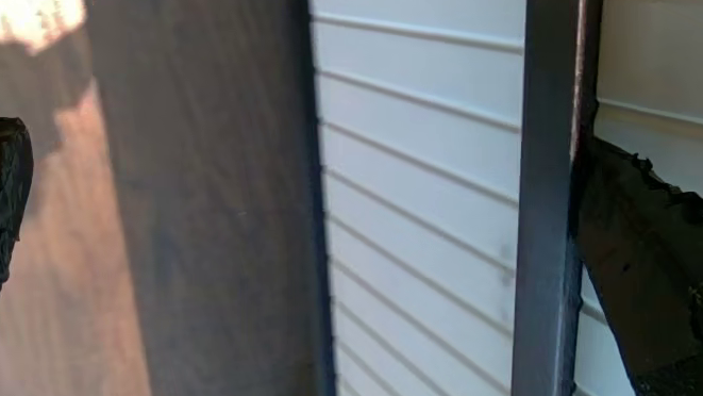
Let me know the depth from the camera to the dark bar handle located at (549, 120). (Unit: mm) 152 mm
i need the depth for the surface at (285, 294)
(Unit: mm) 435 mm
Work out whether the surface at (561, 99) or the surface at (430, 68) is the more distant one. The surface at (430, 68)
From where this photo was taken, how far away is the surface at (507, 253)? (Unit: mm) 197 mm
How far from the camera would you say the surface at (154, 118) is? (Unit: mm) 353 mm
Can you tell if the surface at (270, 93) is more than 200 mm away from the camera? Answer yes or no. Yes
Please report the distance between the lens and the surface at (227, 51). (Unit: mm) 361 mm
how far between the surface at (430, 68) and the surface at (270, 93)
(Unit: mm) 188 mm
